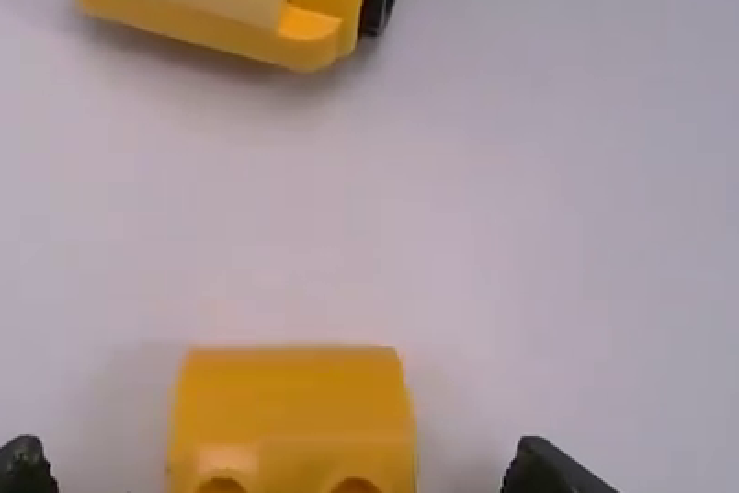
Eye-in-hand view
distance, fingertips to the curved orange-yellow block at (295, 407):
1.1 cm
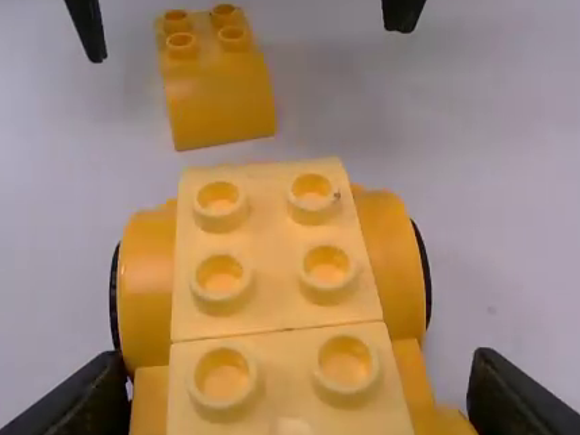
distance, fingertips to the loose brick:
9.2 cm
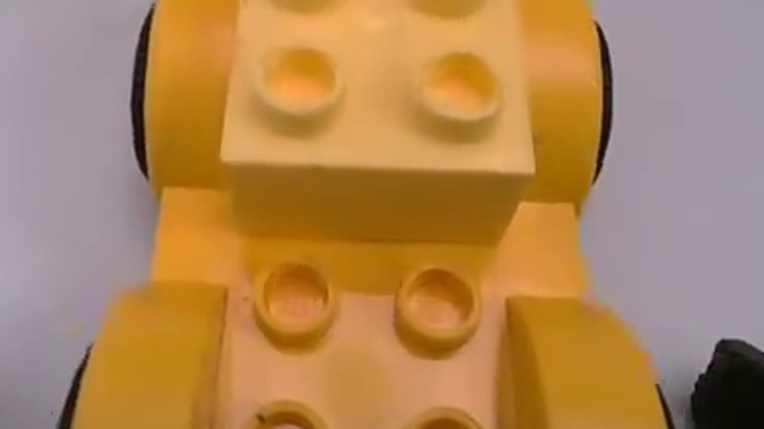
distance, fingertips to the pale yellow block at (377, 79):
4.0 cm
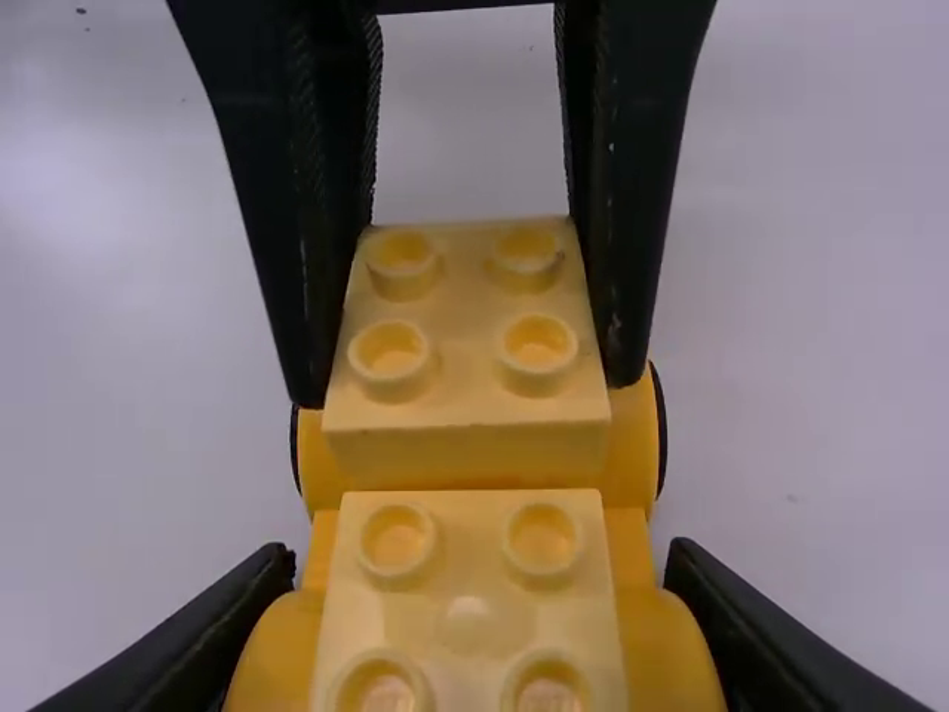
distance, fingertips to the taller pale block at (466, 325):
4.6 cm
